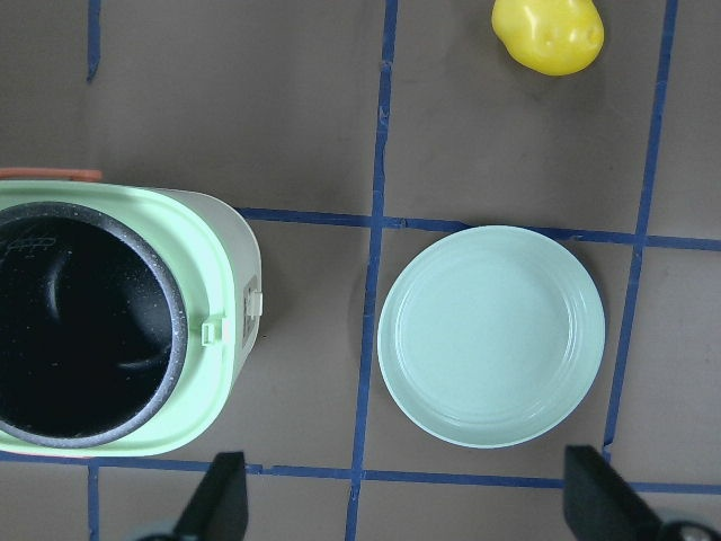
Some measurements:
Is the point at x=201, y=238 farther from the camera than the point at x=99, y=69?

No.

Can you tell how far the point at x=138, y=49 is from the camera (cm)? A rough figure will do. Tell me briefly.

Around 43 cm.

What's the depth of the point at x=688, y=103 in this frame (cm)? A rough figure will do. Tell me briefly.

Approximately 45 cm.

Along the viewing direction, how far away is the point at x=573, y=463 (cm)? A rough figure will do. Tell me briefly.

About 14 cm from the camera.

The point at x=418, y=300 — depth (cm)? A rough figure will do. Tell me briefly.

Maybe 46 cm.

